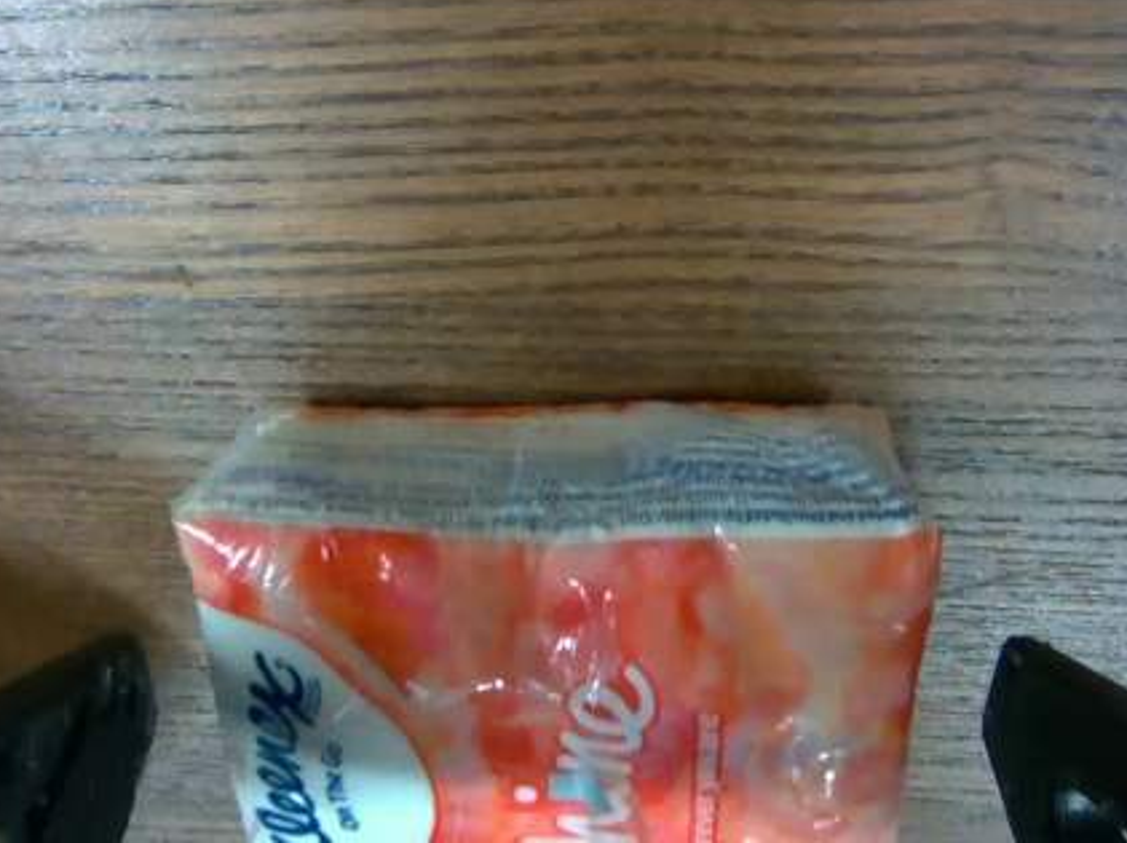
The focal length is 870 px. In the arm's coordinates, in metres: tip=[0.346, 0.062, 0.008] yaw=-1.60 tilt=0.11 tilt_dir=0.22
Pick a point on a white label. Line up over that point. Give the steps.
White label: pixel (330, 777)
Spot straight below the gripper: (568, 677)
Gap right in the picture ~ -0.024 m
Gap up in the picture ~ -0.004 m
Picture right, in the arm's axes = (cos(yaw), sin(yaw)) = (cos(-1.60), sin(-1.60)) = (-0.029, -1.000)
Picture up, in the arm's axes = (-sin(yaw), cos(yaw)) = (1.000, -0.029)
Move = gap right * picture right + gap up * picture up = -0.024 * (-0.029, -1.000) + (-0.004) * (1.000, -0.029) = (-0.003, 0.024) m
Target = tip + move = (0.346, 0.062) + (-0.003, 0.024) = (0.343, 0.086) m
Length of the move = sqrt((-0.003)**2 + 0.024**2) = 0.024 m
Lined up already (within 0.02 m)? 0.024 >= 0.02, so no
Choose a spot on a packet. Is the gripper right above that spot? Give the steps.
Packet: pixel (563, 614)
Spot straight below the gripper: (568, 677)
Gap right in the picture ~ 0.000 m
Gap up in the picture ~ 0.016 m
Picture right, in the arm's axes = (cos(yaw), sin(yaw)) = (cos(-1.60), sin(-1.60)) = (-0.029, -1.000)
Picture up, in the arm's axes = (-sin(yaw), cos(yaw)) = (1.000, -0.029)
Move = gap right * picture right + gap up * picture up = 0.000 * (-0.029, -1.000) + 0.016 * (1.000, -0.029) = (0.016, 0.000) m
Target = tip + move = (0.346, 0.062) + (0.016, 0.000) = (0.362, 0.062) m
Length of the move = sqrt(0.016**2 + 0.000**2) = 0.016 m
Lined up (within 0.02 m)? 0.016 < 0.02, so yes
